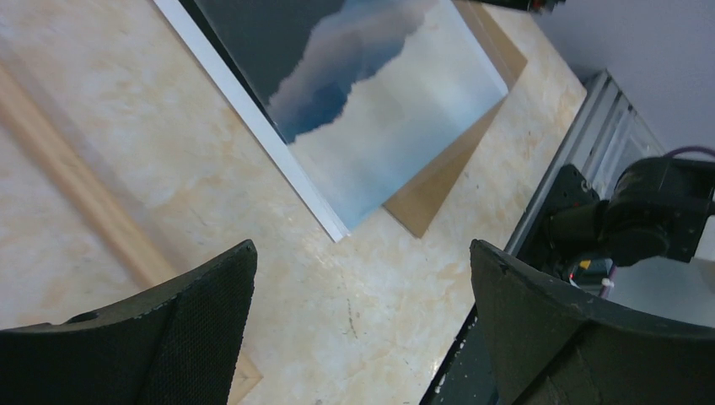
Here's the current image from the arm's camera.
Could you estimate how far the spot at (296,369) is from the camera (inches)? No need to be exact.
Around 11 inches

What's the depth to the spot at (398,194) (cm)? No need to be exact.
Around 34 centimeters

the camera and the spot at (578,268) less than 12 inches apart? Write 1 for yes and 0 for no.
0

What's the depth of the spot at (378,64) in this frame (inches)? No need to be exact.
Around 14 inches

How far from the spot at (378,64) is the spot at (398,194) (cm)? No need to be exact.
Around 13 centimeters

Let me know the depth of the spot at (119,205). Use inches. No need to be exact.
Around 9 inches

